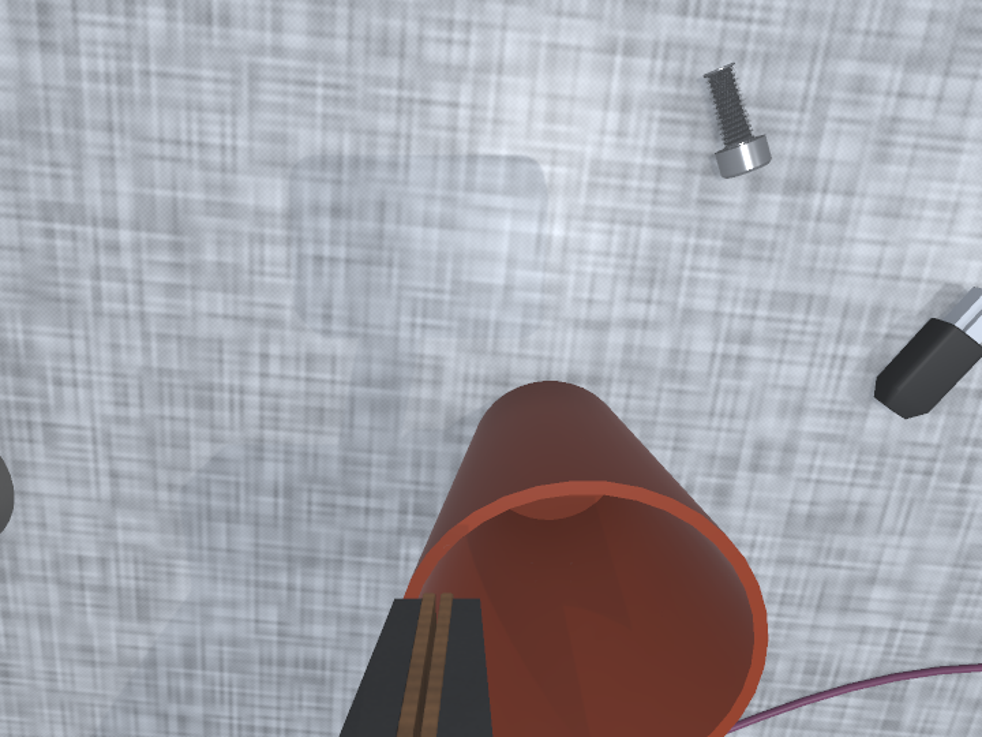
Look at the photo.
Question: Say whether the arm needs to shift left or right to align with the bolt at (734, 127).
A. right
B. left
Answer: A. right

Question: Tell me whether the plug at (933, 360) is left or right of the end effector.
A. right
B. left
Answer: A. right

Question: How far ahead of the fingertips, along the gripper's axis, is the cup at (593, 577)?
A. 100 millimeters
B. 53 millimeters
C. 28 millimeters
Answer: A. 100 millimeters

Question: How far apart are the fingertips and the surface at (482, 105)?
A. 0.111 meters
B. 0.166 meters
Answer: B. 0.166 meters

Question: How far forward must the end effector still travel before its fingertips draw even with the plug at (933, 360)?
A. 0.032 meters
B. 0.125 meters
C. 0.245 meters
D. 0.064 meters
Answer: B. 0.125 meters

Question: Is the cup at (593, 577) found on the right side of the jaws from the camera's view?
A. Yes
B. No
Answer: A. Yes

